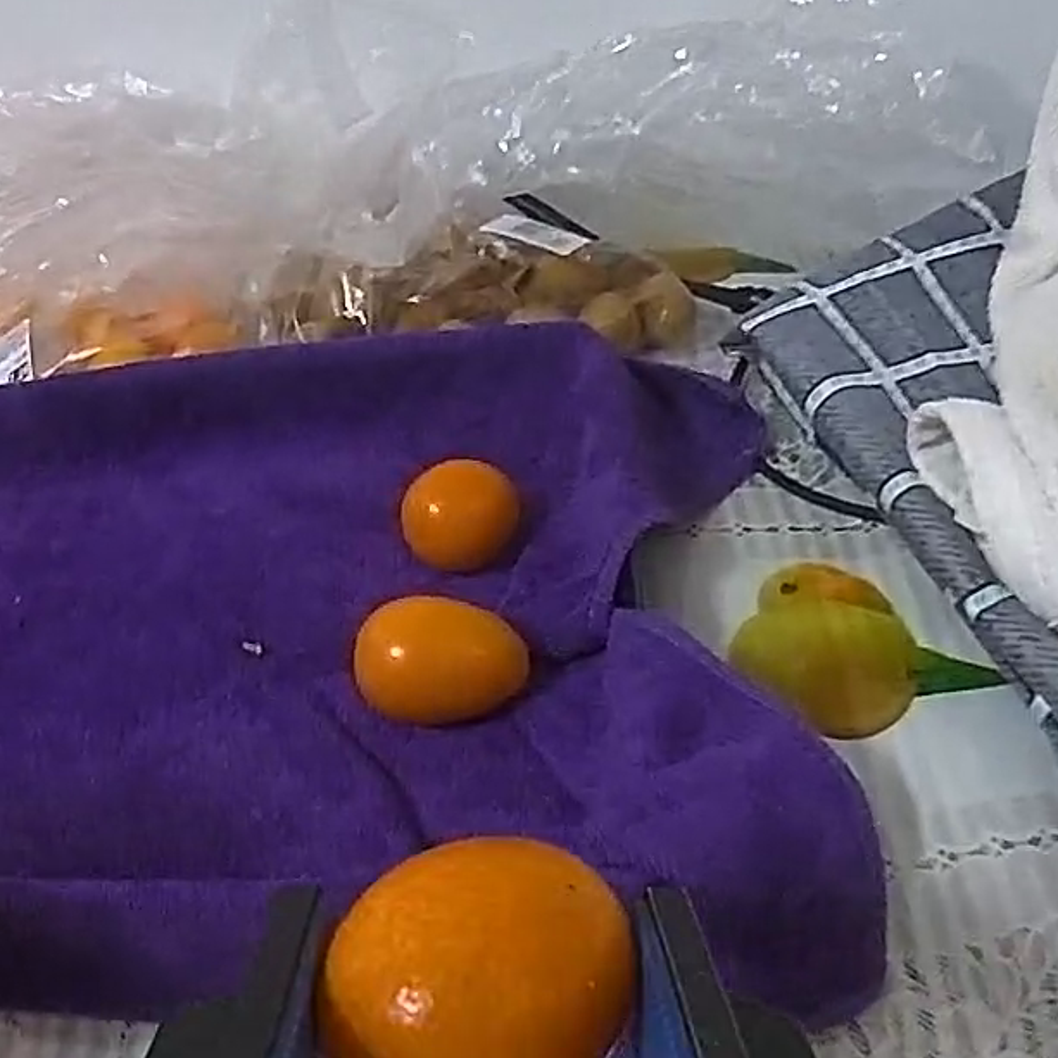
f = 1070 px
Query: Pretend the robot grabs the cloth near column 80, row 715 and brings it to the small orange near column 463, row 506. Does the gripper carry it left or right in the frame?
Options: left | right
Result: right
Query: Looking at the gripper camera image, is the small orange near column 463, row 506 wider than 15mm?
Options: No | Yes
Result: Yes
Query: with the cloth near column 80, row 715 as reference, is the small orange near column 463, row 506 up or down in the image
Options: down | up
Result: up
